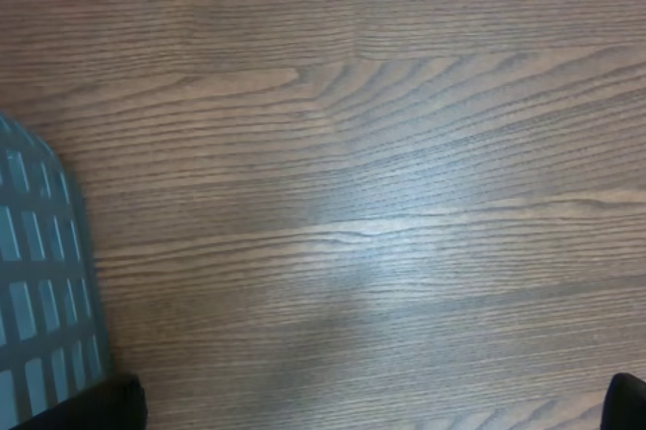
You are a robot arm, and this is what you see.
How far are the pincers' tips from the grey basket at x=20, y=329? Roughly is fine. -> 0.19 m.
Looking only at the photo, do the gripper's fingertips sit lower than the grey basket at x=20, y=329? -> Yes.
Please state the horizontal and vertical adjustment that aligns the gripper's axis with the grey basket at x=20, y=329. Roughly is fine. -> Left by 0.16 m; down by 0.05 m.
